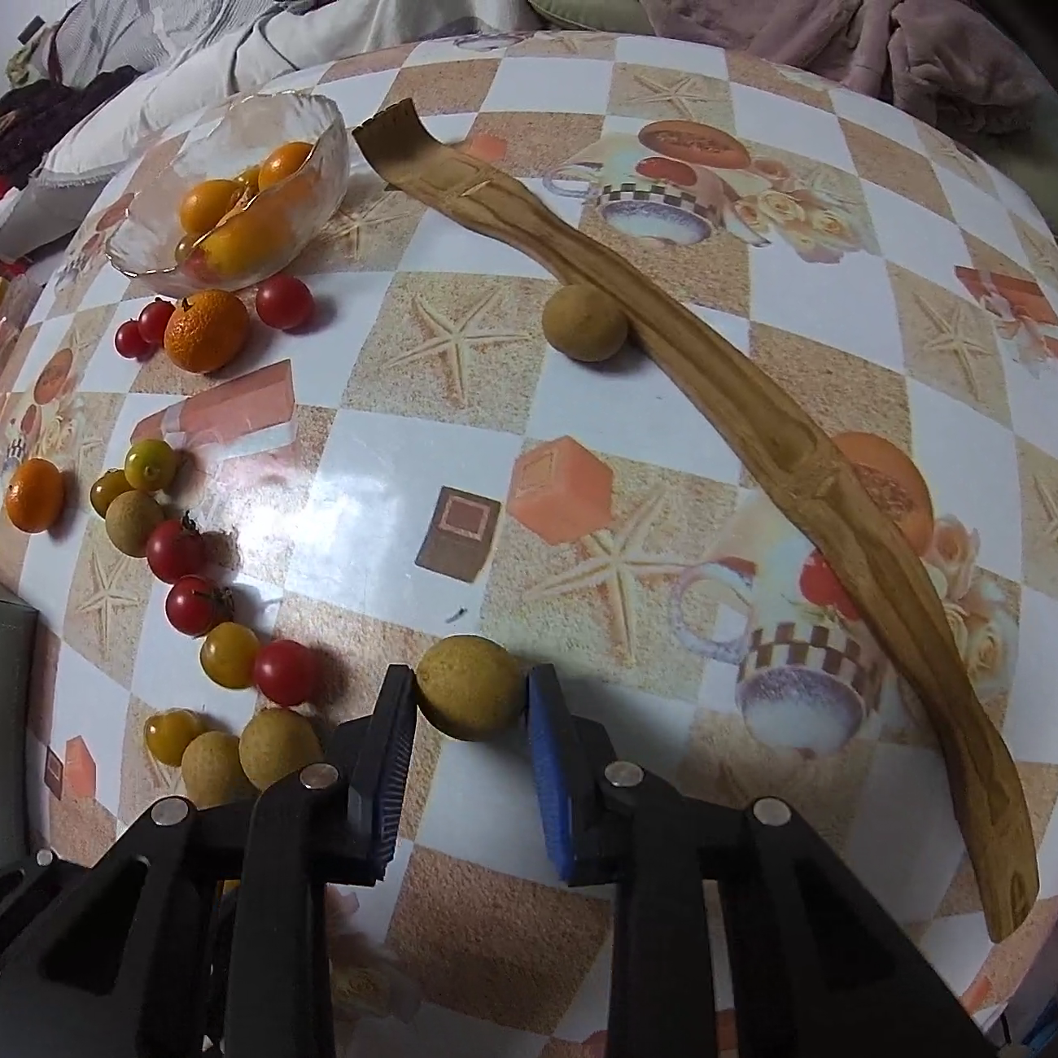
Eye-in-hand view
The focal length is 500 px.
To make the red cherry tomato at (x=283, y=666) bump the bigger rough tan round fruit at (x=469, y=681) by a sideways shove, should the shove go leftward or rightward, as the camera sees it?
rightward
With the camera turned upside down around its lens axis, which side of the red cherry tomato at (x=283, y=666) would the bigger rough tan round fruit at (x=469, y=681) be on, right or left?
left
